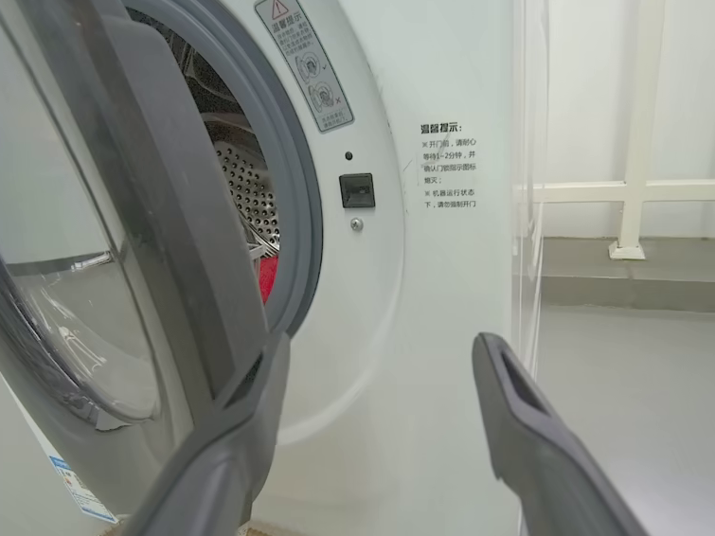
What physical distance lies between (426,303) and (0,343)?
1.373ft

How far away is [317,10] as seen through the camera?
0.842ft

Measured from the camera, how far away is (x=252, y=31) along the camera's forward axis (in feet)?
0.911

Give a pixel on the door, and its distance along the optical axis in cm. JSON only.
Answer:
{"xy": [139, 213], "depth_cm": 13.9}

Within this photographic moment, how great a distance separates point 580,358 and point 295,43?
2.548ft

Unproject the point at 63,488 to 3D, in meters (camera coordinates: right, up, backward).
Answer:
(-0.465, -0.349, -0.722)

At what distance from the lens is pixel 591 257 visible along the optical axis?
104.1cm

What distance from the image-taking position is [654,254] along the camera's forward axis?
1.017 m

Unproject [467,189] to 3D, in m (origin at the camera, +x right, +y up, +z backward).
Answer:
(0.060, 0.042, -0.251)

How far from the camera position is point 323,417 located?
377 millimetres

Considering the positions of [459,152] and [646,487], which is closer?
[459,152]

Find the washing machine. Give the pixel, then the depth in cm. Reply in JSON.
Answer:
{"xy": [423, 329], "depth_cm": 29.8}

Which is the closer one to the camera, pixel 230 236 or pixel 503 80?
pixel 230 236

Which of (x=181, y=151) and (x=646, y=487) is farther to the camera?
(x=646, y=487)

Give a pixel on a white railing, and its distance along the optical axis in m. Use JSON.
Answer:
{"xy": [641, 185], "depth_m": 0.940}

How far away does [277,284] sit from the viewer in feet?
1.132

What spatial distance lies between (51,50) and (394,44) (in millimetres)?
159

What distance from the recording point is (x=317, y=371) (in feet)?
1.218

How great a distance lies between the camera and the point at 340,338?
35.0 centimetres

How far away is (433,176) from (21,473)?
0.893 metres
